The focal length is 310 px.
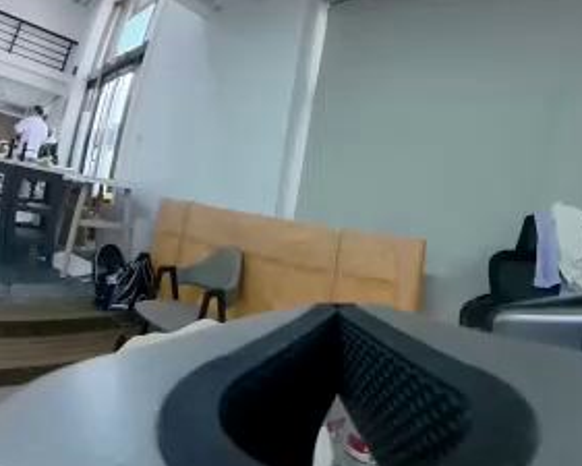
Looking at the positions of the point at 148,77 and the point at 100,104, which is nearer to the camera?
the point at 148,77

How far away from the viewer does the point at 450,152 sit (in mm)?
1387

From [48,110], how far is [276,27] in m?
5.574

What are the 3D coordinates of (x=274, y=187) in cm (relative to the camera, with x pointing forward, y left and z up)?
(182.2, 9.9, 26.2)

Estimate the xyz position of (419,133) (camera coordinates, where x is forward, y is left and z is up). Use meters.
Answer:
(1.476, -0.671, 0.500)

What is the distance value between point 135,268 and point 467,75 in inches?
92.77

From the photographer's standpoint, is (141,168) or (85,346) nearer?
(85,346)

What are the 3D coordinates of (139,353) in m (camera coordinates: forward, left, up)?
(0.089, 0.043, -0.036)

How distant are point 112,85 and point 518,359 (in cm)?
571.6

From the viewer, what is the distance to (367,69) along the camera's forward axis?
1641 millimetres

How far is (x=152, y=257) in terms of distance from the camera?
246.7 centimetres

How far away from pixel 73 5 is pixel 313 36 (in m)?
5.656

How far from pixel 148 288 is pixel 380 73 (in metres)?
2.136

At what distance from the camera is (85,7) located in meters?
4.447

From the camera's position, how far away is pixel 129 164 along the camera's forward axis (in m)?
3.051

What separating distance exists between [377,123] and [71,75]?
19.712ft

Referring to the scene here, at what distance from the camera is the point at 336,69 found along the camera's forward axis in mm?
1772

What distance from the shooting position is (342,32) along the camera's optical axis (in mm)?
1742

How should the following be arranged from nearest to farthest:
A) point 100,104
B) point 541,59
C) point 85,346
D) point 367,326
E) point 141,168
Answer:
point 367,326 < point 541,59 < point 85,346 < point 141,168 < point 100,104

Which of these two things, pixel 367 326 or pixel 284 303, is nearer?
pixel 367 326

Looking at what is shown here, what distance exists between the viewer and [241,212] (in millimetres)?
1921

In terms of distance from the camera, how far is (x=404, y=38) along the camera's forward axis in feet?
4.881

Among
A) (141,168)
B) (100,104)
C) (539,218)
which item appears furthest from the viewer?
(100,104)
